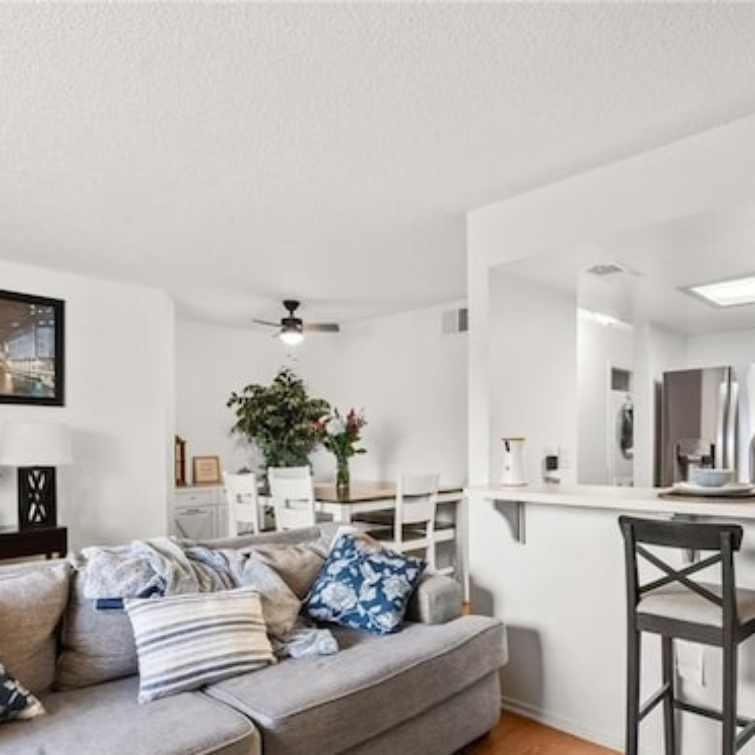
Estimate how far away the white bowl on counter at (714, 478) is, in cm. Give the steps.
Opposite edges: (689, 477), (733, 478)
True size ≈ 16.4 cm
Apparent size = √((733 − 689)² + (478 − 477)²) = 44 px
Focal length ≈ 610 px
Distance = focal length × true size / apparent size = 610 × 16.4 / 44 = 227.4 cm
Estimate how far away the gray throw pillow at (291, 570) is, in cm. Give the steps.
Opposite edges: (248, 551), (324, 551)
True size ≈ 33.5 cm
Apparent size = 324 − 248 = 76 px
Distance = focal length × true size / apparent size = 610 × 33.5 / 76 = 268.9 cm
